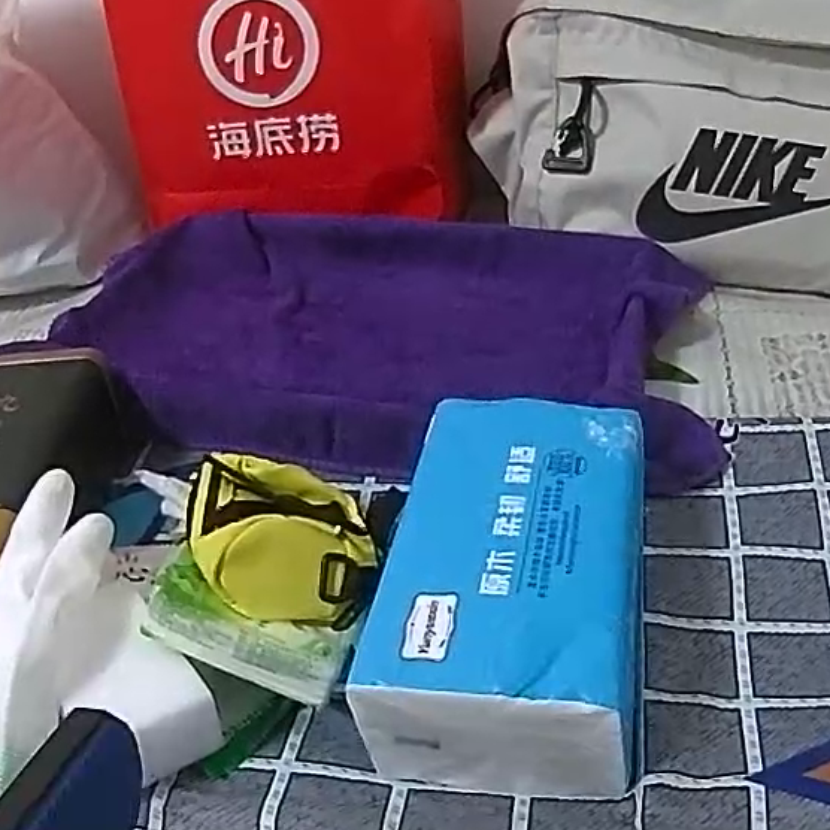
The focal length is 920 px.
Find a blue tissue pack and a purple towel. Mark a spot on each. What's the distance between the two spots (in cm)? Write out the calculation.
Blue tissue pack: pixel (491, 675), depth: about 28.0 cm
Purple towel: pixel (308, 338), depth: about 53.7 cm
Offset in the image plane: about 18.4 cm
Depth offset = 53.7 - 28.0 = 25.7 cm
Total distance = sqrt(offset in the image plane^2 + depth offset^2) = sqrt(18.4^2 + 25.7^2) = 31.6 cm
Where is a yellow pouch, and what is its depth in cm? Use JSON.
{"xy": [284, 541], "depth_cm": 32.7}
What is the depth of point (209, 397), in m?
0.44
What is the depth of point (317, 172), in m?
0.60
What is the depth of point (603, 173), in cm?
55.8
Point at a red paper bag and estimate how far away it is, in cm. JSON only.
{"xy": [284, 14], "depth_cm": 52.6}
